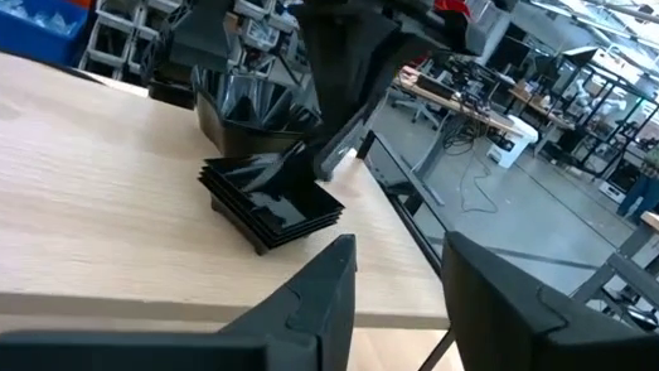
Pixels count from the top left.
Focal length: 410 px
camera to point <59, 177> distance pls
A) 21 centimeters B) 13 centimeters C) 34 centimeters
A
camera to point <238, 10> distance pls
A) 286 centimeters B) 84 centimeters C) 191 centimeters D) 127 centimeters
C
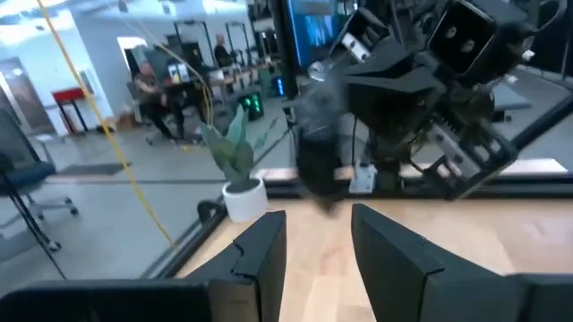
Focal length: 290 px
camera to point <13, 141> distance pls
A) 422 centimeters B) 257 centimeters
B
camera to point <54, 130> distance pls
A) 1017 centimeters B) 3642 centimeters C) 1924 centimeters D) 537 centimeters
D
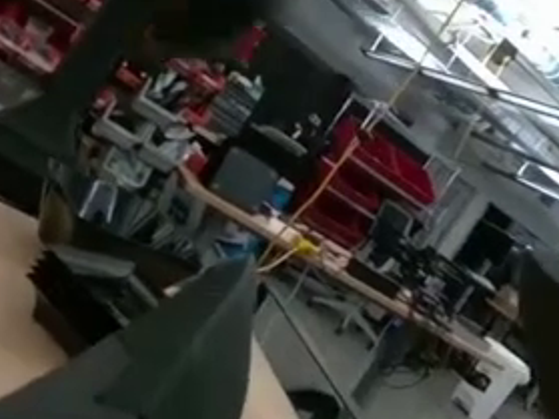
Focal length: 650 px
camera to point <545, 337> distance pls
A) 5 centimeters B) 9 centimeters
B
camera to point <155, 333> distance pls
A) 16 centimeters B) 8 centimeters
B
